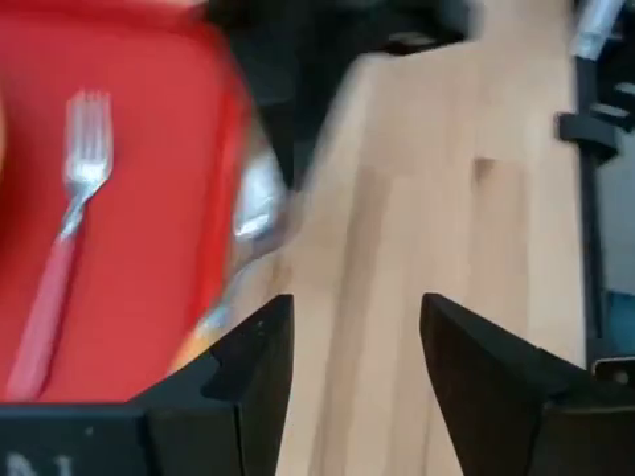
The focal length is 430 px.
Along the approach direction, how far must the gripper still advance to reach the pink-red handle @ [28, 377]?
Roughly 4.2 in.

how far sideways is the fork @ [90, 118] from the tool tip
Left by 6.9 in.

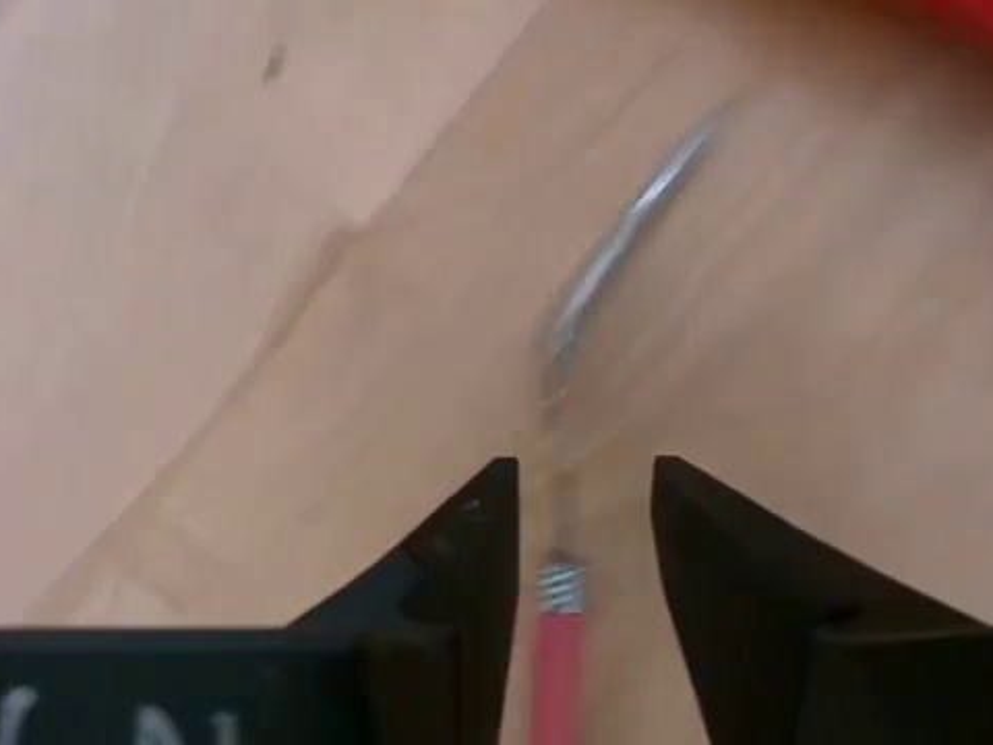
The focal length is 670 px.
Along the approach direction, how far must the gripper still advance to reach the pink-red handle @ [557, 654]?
Roughly 0.6 in.

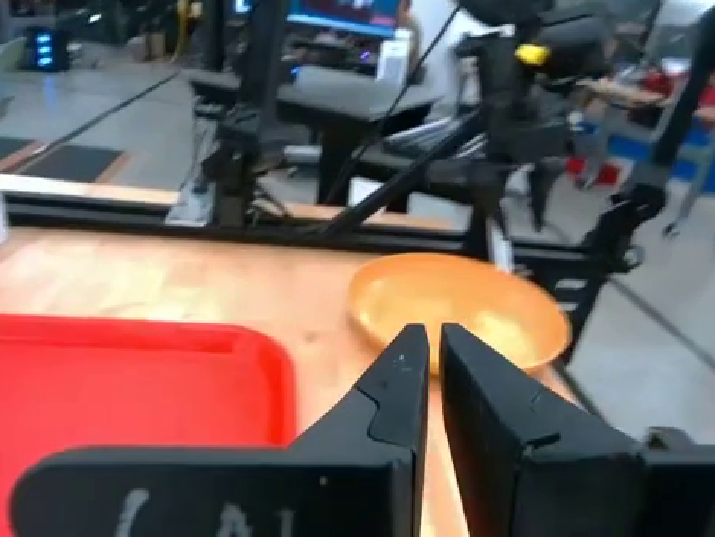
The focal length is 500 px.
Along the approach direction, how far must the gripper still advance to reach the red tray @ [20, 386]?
Roughly 9.1 in.

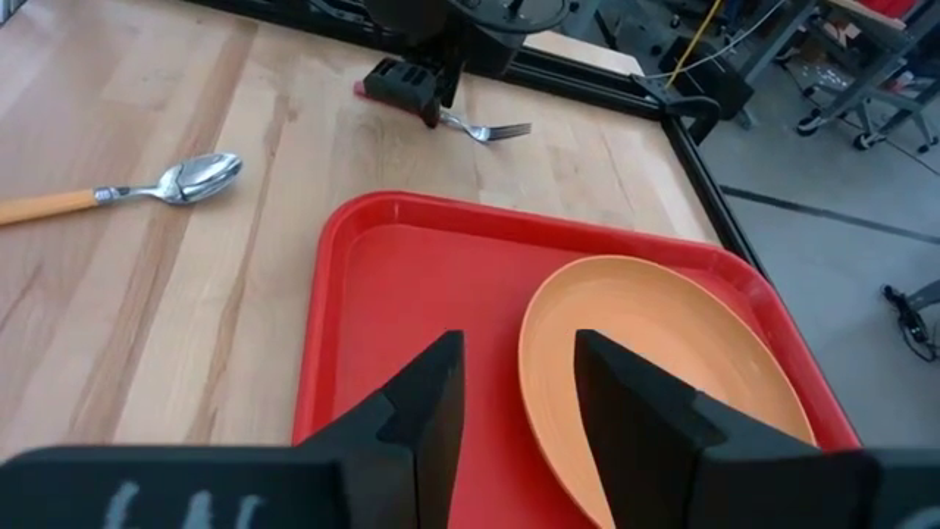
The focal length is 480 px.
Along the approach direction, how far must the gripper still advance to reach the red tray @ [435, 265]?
Roughly 10.5 in.

